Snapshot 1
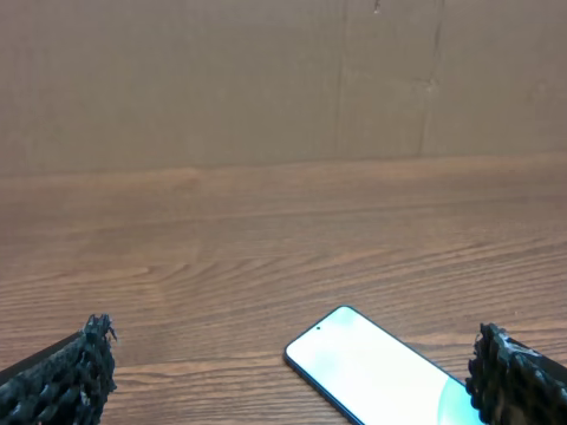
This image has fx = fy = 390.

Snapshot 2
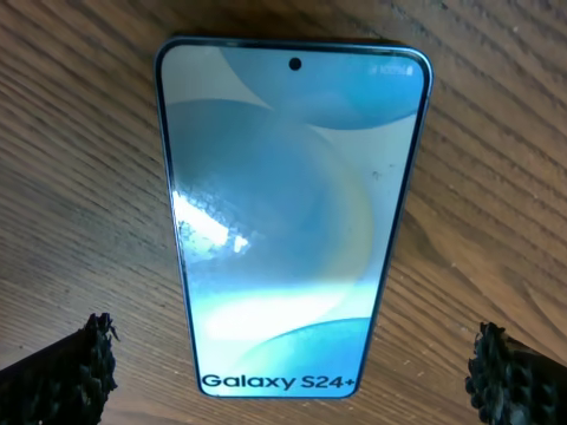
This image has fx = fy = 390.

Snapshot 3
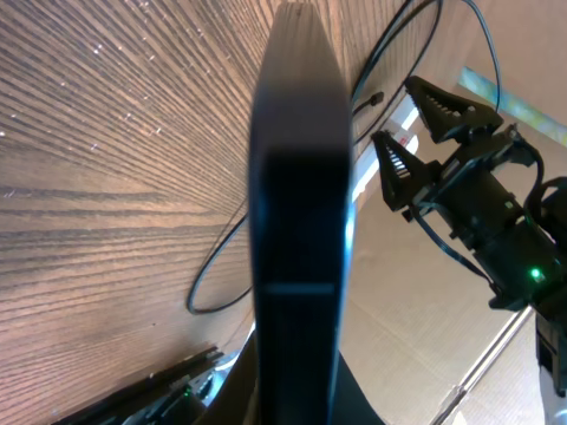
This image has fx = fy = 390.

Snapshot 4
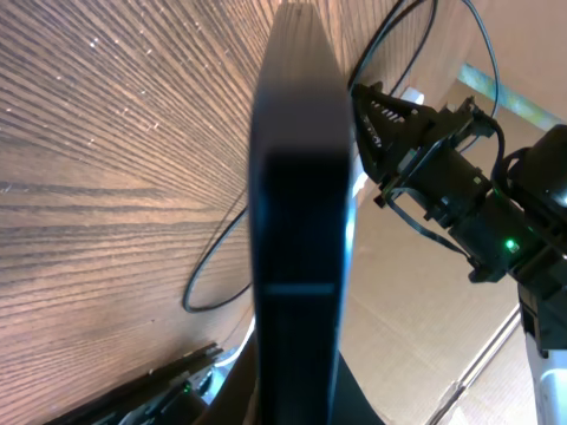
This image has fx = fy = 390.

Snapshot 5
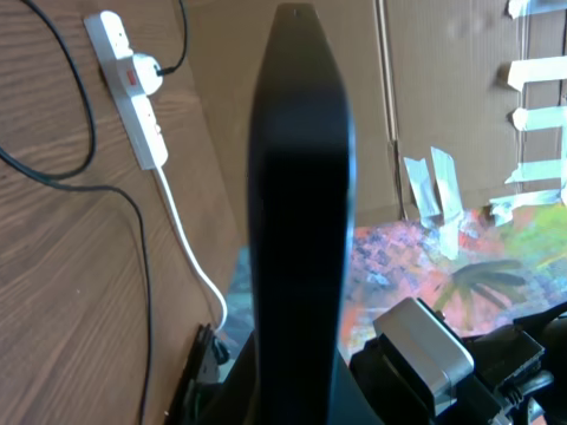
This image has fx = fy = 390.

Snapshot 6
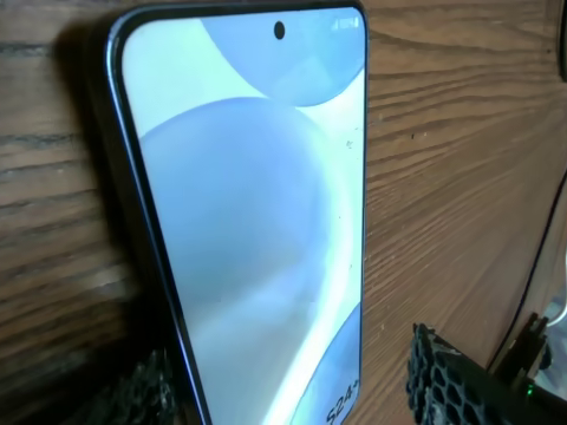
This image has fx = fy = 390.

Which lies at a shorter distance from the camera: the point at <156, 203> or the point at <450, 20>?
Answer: point at <156, 203>
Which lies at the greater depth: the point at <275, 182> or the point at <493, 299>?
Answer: point at <493, 299>
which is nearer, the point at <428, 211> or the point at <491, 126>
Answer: point at <428, 211>
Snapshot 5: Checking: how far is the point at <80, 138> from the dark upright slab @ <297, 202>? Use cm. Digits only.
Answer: 45.0
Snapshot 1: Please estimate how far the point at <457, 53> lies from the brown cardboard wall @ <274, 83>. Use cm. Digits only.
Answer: 28.3
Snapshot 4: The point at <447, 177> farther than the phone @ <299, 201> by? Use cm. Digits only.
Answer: 26.9
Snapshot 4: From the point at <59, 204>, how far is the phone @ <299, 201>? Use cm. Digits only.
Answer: 15.9
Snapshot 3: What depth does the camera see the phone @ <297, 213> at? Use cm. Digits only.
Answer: 4.6
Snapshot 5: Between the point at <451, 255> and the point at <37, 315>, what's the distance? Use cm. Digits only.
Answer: 100.1
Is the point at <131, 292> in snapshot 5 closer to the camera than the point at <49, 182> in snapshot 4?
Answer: No
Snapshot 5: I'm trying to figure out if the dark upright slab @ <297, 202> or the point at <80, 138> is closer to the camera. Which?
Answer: dark upright slab @ <297, 202>
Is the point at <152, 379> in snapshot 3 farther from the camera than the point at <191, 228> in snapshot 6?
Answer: Yes
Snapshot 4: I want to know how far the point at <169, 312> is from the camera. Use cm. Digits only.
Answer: 35.7
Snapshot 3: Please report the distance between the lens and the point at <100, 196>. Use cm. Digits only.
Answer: 18.5
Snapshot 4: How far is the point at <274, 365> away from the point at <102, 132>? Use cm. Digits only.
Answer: 14.1
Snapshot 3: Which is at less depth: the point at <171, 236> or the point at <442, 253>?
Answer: point at <171, 236>
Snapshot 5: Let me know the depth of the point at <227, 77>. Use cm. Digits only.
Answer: 89.2
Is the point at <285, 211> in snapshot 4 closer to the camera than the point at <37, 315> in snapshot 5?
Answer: Yes
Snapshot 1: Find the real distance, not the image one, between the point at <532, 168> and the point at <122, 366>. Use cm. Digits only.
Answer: 63.3
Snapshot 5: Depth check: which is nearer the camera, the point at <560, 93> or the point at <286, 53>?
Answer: point at <286, 53>
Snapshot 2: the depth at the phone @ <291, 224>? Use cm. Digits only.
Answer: 12.9
